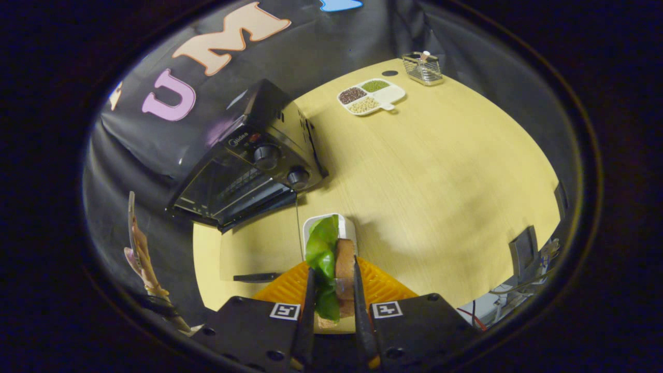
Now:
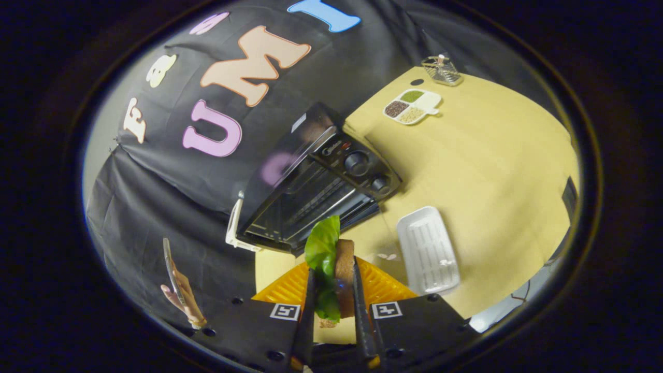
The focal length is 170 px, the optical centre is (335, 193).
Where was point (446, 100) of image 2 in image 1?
[410, 98]
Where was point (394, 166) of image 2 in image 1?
[325, 158]
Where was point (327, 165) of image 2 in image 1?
[235, 154]
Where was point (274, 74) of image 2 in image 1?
[241, 46]
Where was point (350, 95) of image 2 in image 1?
[314, 72]
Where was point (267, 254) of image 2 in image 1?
[200, 226]
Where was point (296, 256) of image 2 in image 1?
[222, 232]
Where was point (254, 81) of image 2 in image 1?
[220, 51]
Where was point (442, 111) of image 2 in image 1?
[399, 108]
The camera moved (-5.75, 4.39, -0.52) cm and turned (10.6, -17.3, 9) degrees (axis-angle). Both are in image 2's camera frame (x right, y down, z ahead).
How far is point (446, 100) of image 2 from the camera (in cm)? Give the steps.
Same point in image 1: (410, 98)
Lens distortion: too large to triangulate
Depth ≈ 33.0 cm
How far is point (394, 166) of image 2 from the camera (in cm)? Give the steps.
Same point in image 1: (325, 158)
Lens distortion: small
Corrected for the turn = (325, 158) rotated by (-10.6, 17.3, -9) degrees = (374, 187)
Disparity in y = 187 - 166 = 21 px
Pixels from centre = 187 - 193 = -6 px
Depth = (focal length * move down - pixels from centre * move ahead) / disparity = (170 * 4.39 - (-6) * (-0.52)) / 21 = (746.3 - 3.12) / 21 = 743.18 / 21 = 35.4 cm
